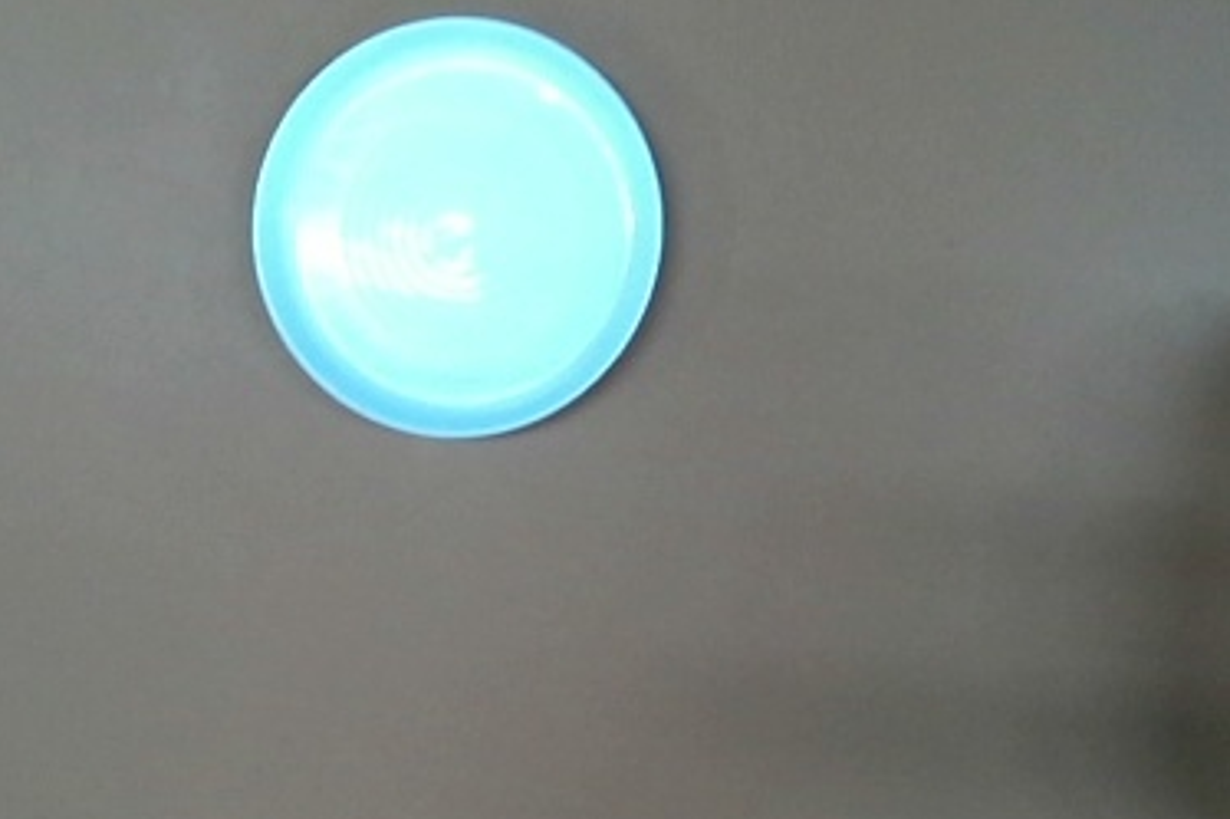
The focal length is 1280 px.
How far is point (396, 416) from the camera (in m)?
0.588
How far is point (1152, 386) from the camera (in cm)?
57.2
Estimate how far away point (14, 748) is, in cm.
63.8
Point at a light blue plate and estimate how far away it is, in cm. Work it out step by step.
Position in the image: (458, 185)
Endpoints: (457, 18), (457, 435)
Apparent span = 435 − 18 = 417 px
True span ≈ 18.6 cm
Depth = focal length × true span / apparent span = 1280 × 18.6 / 417 = 57.1 cm
